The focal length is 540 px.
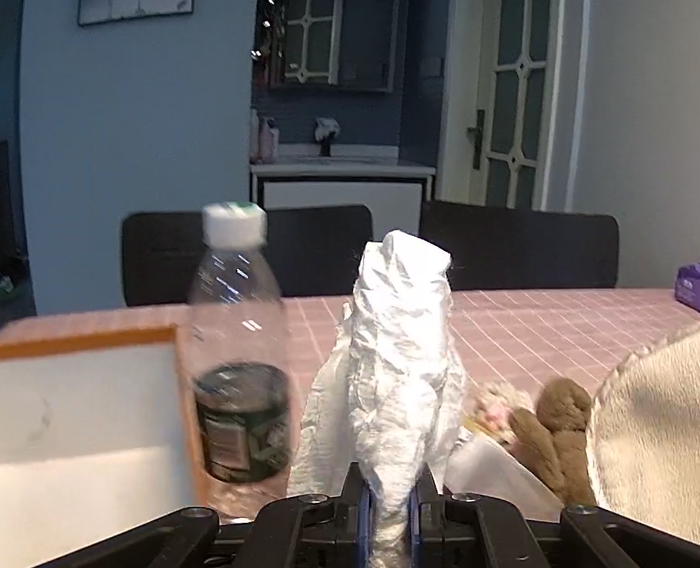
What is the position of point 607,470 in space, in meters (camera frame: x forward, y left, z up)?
(0.240, -0.132, -0.094)

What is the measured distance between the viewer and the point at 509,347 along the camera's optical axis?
26.96 inches

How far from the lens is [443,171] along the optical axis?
222.5 centimetres

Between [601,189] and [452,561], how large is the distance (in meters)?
1.390

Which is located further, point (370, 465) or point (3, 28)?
point (3, 28)

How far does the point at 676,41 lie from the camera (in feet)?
3.143

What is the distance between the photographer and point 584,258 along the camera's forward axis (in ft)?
3.223

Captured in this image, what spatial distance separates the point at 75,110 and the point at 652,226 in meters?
1.959

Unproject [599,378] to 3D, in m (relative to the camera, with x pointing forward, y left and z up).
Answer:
(0.606, -0.307, -0.112)

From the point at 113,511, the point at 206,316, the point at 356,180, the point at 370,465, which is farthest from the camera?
the point at 356,180

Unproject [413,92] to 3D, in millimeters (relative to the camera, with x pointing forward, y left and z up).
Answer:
(2512, -292, 949)

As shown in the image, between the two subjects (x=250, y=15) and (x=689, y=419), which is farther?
(x=250, y=15)

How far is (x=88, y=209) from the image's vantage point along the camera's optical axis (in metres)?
1.933

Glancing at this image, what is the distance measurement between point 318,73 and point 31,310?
2126 mm

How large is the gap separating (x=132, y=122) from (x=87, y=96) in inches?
8.67

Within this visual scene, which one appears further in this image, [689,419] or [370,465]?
[689,419]

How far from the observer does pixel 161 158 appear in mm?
1940

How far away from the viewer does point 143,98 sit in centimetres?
184.7

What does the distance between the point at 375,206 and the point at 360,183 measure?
0.123m

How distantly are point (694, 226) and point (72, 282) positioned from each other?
2.135 metres

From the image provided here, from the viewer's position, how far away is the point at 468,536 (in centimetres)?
9.3

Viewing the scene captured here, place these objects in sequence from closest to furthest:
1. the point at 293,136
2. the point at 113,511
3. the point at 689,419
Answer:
the point at 689,419 → the point at 113,511 → the point at 293,136

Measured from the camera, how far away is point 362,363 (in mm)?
134
